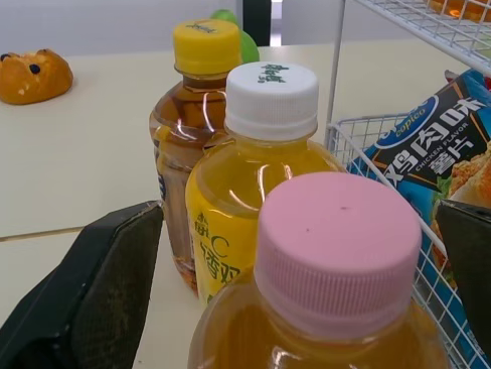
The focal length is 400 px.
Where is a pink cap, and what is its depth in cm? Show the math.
Location: (337, 240)
Opposite edges: (258, 242), (414, 269)
Apparent size = √((414 - 258)² + (269 - 242)²) = 158 px
True size ≈ 2.8 cm
Depth = focal length · true size / apparent size = 400 · 2.8 / 158 = 7.1 cm
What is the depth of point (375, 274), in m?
0.064
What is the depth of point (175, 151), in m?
0.185
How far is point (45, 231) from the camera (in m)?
0.283
